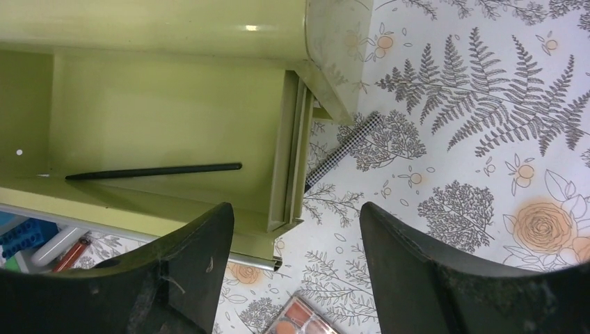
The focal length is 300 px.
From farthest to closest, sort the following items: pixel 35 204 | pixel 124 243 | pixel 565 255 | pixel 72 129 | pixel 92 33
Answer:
pixel 124 243 > pixel 72 129 > pixel 565 255 > pixel 35 204 > pixel 92 33

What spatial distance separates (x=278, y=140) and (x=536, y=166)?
213mm

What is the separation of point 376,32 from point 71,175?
0.289 metres

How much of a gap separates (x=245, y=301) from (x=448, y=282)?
0.870 feet

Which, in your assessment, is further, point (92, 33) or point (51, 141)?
point (51, 141)

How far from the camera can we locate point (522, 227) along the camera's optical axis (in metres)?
0.232

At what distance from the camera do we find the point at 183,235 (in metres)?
0.098

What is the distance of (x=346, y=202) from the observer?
26.8 cm

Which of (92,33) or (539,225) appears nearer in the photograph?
(92,33)

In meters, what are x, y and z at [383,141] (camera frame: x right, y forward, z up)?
(0.074, 0.261, 0.025)

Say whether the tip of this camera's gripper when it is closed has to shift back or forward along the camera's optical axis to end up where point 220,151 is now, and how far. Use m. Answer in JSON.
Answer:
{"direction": "forward", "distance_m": 0.063}

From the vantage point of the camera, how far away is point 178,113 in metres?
0.222

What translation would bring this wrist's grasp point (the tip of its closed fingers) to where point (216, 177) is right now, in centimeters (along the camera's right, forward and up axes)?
(-5.7, 6.3, 1.4)

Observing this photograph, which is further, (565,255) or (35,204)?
(565,255)

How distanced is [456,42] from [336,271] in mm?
220

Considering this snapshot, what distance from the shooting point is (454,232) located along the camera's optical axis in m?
0.245

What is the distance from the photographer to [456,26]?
24.9cm

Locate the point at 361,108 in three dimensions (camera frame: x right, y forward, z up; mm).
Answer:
(56, 267, 55)

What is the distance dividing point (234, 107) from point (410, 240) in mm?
156

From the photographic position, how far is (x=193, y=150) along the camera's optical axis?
21.8 cm

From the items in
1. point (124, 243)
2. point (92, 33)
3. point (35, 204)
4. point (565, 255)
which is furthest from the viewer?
point (124, 243)

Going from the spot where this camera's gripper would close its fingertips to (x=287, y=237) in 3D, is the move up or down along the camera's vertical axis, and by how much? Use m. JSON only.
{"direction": "down", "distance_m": 0.045}

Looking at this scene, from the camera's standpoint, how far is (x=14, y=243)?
34.6 centimetres

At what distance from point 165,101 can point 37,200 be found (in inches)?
4.02

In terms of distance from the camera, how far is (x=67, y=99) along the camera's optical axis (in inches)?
9.78

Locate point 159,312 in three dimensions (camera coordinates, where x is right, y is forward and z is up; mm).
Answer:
(-33, 71, -34)

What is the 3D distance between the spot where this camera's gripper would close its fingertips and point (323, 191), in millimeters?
127
